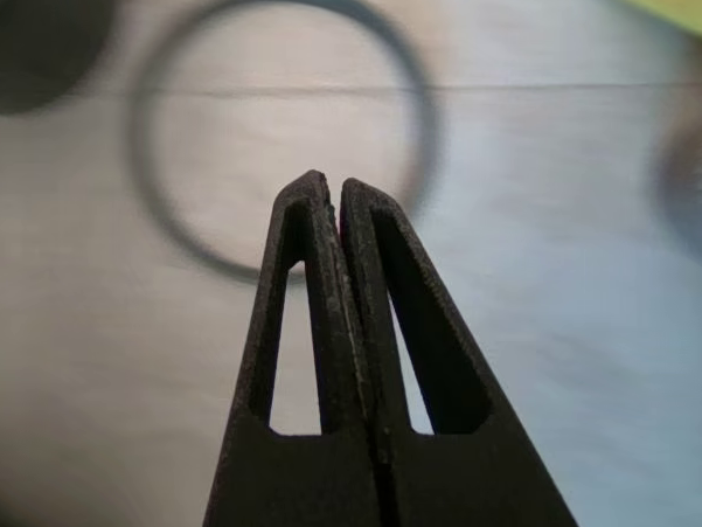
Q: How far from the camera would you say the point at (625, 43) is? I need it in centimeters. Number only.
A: 63.8
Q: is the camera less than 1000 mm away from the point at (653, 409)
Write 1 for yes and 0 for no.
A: 1
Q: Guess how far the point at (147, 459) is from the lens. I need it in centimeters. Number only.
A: 62.4
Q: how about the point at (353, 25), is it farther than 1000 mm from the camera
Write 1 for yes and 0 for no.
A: 0
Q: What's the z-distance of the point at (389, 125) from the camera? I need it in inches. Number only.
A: 24.7
